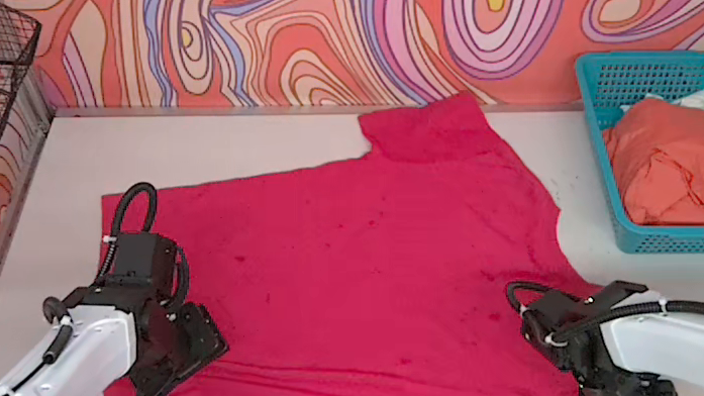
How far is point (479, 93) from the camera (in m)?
1.27
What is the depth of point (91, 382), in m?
0.57
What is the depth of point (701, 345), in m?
0.57
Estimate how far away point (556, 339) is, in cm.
69.7
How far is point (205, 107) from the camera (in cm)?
127.1
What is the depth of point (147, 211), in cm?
84.1
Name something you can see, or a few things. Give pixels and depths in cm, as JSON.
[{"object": "teal plastic basket", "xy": [605, 86], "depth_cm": 120.7}]
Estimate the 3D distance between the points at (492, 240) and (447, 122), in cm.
25.0
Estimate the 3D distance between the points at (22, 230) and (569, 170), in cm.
83.9
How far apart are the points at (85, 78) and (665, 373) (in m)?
0.99
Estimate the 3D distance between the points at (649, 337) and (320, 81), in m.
0.76
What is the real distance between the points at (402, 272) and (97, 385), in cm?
52.3
